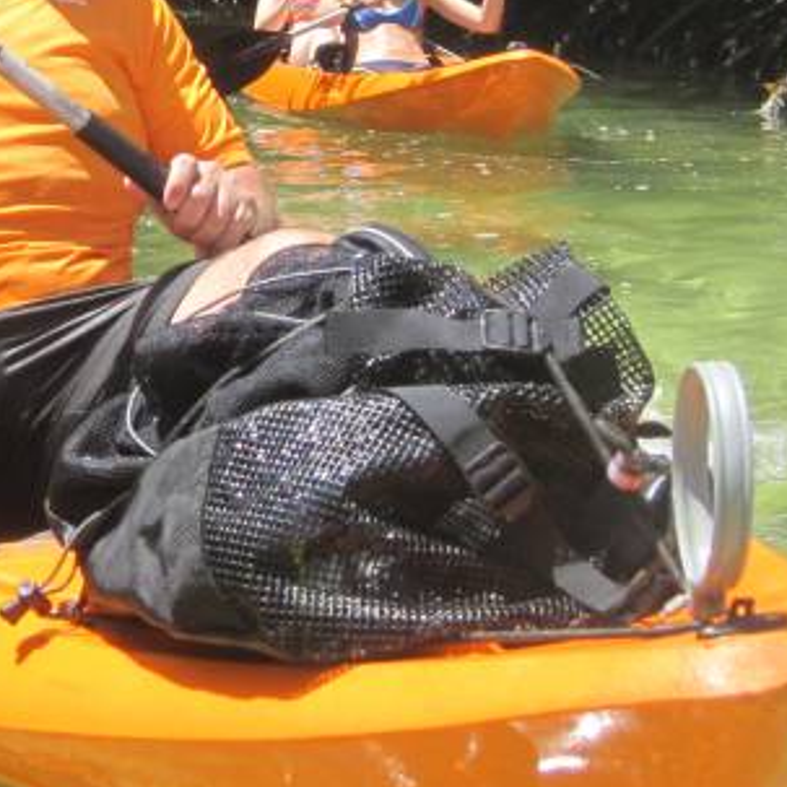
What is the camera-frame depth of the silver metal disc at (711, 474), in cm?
216.8
